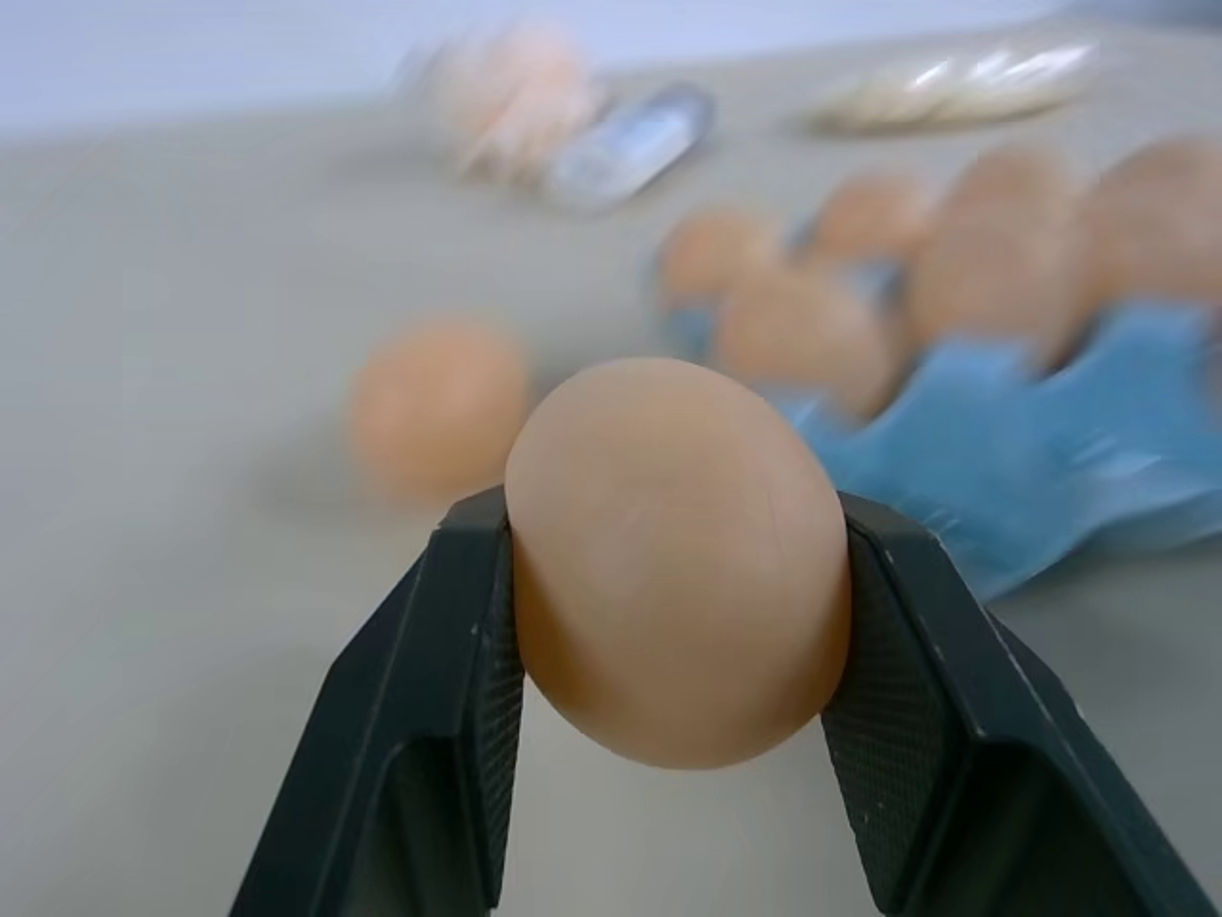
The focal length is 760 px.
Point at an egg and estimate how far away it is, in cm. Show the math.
Position in the image: (676, 520)
Opposite edges: (514, 577), (845, 548)
Apparent span = √((845 − 514)² + (577 − 548)²) = 332 px
True span ≈ 3.5 cm
Depth = focal length × true span / apparent span = 760 × 3.5 / 332 = 8.0 cm
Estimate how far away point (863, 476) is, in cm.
15.7
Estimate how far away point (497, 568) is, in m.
0.074
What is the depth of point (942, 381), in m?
0.154
